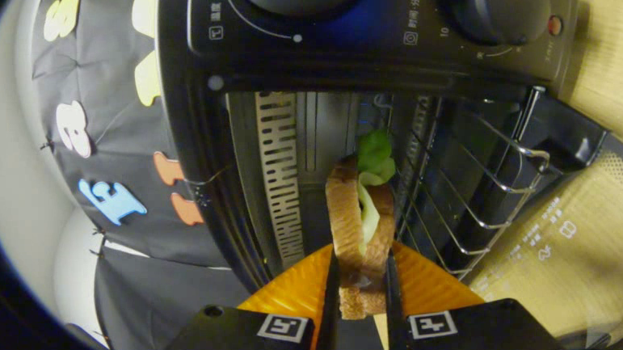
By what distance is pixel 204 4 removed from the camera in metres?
0.061

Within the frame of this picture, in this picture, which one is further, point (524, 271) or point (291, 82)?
point (524, 271)

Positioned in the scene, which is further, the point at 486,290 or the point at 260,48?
the point at 486,290

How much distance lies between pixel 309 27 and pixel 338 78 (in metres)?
0.022

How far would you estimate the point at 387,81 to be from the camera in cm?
8.0

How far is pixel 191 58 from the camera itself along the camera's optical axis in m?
0.073

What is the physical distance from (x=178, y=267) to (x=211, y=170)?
1.105m

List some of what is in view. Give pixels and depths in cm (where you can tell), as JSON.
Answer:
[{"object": "sandwich", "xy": [359, 225]}, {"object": "open oven", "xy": [362, 31], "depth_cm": 6.8}]

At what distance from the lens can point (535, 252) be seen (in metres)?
0.126

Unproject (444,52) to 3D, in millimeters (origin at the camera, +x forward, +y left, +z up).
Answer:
(71, -44, 47)

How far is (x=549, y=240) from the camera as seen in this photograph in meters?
0.113

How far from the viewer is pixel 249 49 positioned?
0.072 m

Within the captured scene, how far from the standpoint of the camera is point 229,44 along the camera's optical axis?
0.070 m

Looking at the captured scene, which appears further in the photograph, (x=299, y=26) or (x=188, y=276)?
(x=188, y=276)

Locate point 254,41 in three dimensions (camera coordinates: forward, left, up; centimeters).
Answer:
(7.0, 2.0, 4.6)

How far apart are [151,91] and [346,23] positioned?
0.694m

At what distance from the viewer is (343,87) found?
8.2cm

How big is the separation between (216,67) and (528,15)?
108 millimetres
